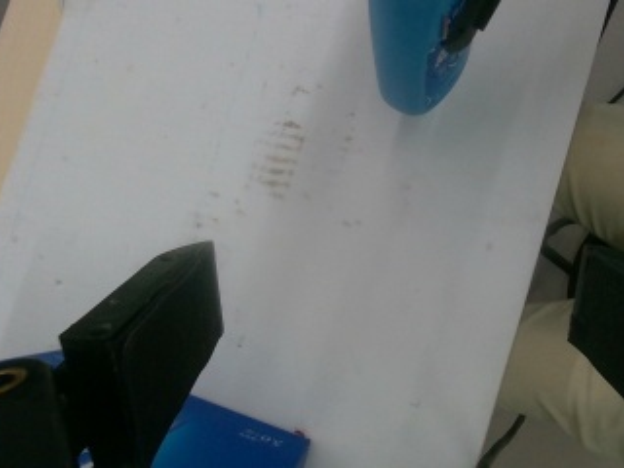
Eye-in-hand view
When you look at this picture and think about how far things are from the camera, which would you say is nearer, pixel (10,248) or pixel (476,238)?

pixel (476,238)

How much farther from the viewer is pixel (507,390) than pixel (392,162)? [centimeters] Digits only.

9.0

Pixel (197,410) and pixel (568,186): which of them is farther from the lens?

pixel (568,186)

